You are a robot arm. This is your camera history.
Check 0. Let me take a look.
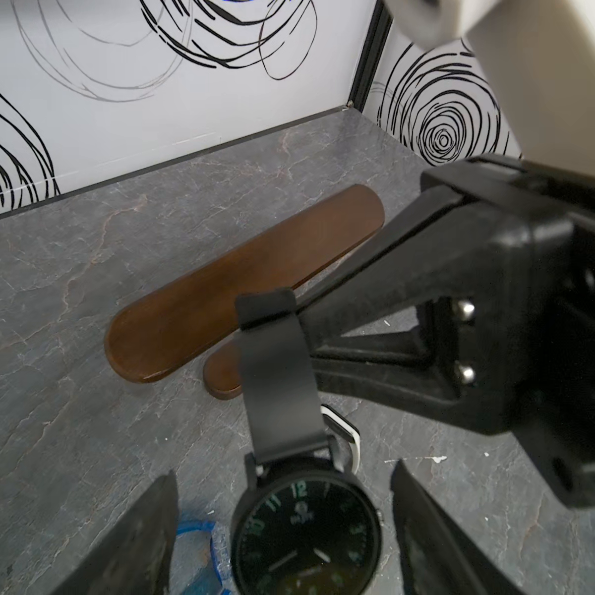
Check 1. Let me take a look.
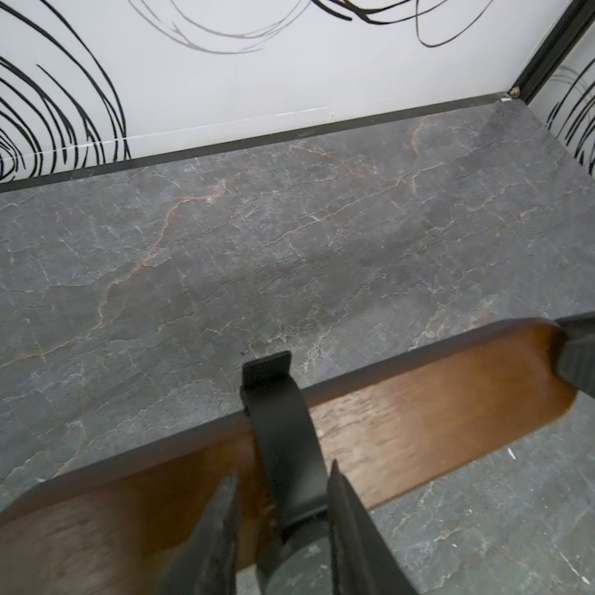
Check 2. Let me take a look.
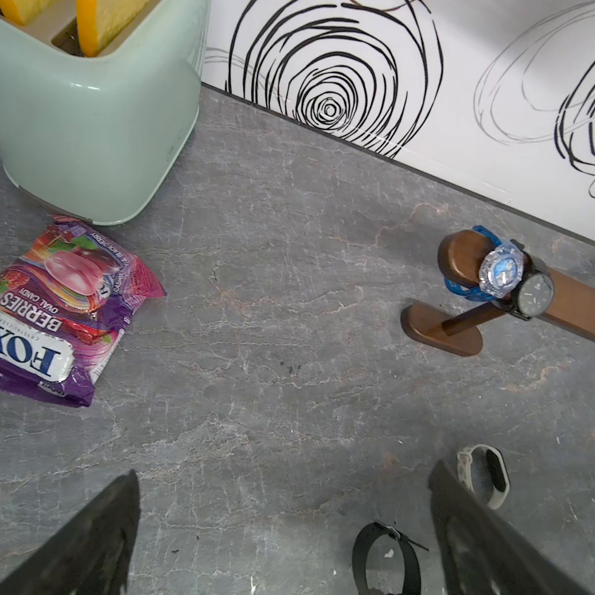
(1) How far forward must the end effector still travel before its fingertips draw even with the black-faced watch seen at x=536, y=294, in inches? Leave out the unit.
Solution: 8.8
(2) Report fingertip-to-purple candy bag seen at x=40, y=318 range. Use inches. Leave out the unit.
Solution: 10.2
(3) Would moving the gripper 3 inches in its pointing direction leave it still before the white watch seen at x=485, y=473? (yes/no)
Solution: Yes.
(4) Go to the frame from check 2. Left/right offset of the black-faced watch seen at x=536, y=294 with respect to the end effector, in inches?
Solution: right: 9.6
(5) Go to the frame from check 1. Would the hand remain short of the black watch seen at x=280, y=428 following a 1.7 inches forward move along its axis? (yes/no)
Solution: No.
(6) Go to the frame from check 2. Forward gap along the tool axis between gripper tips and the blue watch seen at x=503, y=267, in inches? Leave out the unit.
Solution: 8.6
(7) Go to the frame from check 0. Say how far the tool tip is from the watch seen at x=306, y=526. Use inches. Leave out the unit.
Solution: 0.6
